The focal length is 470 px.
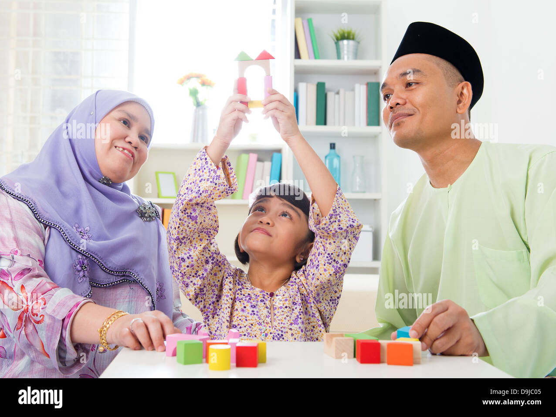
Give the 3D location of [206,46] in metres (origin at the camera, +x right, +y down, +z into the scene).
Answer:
(-0.56, -1.26, 3.66)

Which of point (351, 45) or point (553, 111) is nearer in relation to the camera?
point (553, 111)

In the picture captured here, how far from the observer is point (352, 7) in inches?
133

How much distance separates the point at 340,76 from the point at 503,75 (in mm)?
1120

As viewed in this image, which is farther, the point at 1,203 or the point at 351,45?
the point at 351,45

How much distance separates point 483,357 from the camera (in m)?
0.94

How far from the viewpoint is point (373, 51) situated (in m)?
3.51

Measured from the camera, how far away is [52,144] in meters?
1.47

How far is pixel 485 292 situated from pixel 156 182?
2572 millimetres

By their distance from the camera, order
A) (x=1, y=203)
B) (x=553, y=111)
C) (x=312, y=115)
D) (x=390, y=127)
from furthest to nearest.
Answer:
(x=312, y=115)
(x=553, y=111)
(x=390, y=127)
(x=1, y=203)

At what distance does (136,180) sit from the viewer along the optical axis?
3389mm

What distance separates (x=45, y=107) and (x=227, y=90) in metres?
1.34

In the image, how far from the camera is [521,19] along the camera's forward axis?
2.59m

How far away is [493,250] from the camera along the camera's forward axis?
1.28 metres

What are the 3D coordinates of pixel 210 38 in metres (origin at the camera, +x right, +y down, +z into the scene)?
(-0.53, -1.33, 3.67)

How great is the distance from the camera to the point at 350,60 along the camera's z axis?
328 centimetres

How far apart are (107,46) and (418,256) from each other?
2972 millimetres

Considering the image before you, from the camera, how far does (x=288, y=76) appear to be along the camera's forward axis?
3.24m

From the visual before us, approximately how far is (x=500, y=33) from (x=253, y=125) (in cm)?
174

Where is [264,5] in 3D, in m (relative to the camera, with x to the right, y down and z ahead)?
(-0.11, -1.60, 3.70)

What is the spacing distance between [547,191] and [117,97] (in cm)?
129

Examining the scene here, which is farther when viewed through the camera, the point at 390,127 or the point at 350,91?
the point at 350,91

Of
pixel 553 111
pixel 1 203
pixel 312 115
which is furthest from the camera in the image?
pixel 312 115
